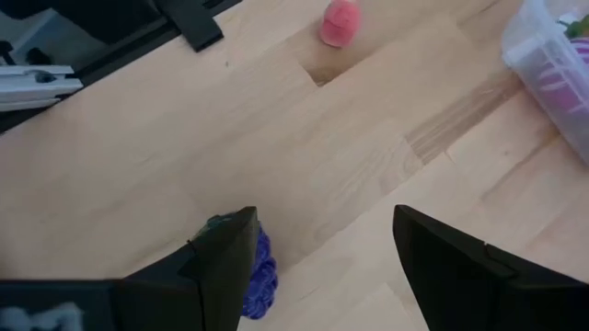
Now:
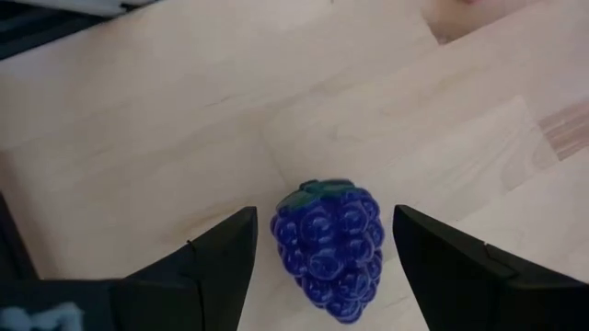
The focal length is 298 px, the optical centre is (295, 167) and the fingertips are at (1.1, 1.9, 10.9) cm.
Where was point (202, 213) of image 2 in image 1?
[139, 253]
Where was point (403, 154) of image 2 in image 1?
[299, 179]
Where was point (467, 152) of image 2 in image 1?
[350, 168]
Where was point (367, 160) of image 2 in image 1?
[270, 188]
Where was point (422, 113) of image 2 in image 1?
[311, 143]
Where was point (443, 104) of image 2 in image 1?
[326, 133]
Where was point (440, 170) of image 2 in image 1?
[330, 186]
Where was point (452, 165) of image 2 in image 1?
[339, 180]
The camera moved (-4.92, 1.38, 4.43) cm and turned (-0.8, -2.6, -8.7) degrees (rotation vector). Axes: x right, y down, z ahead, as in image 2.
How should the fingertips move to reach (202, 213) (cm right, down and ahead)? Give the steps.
Same point in image 1: (139, 253)
Lens distortion: small
Corrected for the turn = (139, 253) rotated by (0.8, 2.6, 8.7) degrees = (146, 224)
Parallax in x = 146 - 202 = -56 px
Pixels from centre = 146 - 295 = -149 px
Depth = (focal length · move right - pixels from centre · move ahead) / parallax = (298 · (-4.92) - (-149) · 4.43) / (-56) = (-1466.16 - (-660.07)) / (-56) = -806.09 / (-56) = 14.4 cm
Right of the camera = (x - centre x) · depth / focal length = (202 - 295) · 14.4 / 298 = -4.5 cm
Down from the camera = (y - centre y) · depth / focal length = (213 - 167) · 14.4 / 298 = 2.2 cm
From the fingertips = (right, down, depth) - fingertips = (-4.5, 2.2, 14.4) - (1.1, 1.9, 10.9) = (-5.6, 0.3, 3.5) cm
Between the fingers? no
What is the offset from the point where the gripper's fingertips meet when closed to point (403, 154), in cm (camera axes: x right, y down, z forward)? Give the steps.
Same point in image 1: (299, 179)
Lens distortion: small
Corrected for the turn = (299, 179) rotated by (0.8, 2.6, 8.7) degrees = (311, 176)
Parallax in x = 311 - 403 = -92 px
Pixels from centre = 311 - 295 = 16 px
Depth = (focal length · move right - pixels from centre · move ahead) / parallax = (298 · (-4.92) - 16 · 4.43) / (-92) = (-1466.16 - 70.88) / (-92) = -1537.04 / (-92) = 16.7 cm
Right of the camera = (x - centre x) · depth / focal length = (403 - 295) · 16.7 / 298 = 6.1 cm
Down from the camera = (y - centre y) · depth / focal length = (154 - 167) · 16.7 / 298 = -0.7 cm
From the fingertips = (right, down, depth) - fingertips = (6.1, -0.7, 16.7) - (1.1, 1.9, 10.9) = (5.0, -2.6, 5.8) cm
Between the fingers? no
